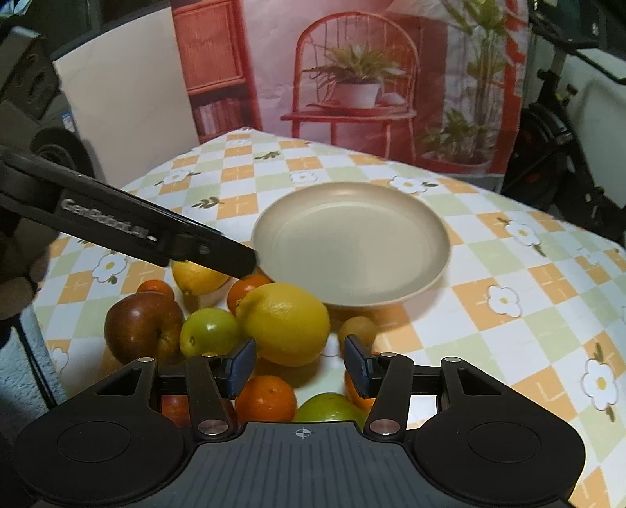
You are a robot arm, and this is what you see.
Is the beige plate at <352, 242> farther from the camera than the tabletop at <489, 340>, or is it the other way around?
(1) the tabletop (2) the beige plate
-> (2)
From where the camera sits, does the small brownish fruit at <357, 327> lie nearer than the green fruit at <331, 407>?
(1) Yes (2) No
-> (2)
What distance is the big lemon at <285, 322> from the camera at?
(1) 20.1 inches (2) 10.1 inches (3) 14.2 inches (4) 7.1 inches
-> (4)
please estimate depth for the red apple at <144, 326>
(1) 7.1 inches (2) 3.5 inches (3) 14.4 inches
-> (1)
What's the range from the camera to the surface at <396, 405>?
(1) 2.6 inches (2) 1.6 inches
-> (1)
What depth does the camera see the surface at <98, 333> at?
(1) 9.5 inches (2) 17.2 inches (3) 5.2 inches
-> (1)
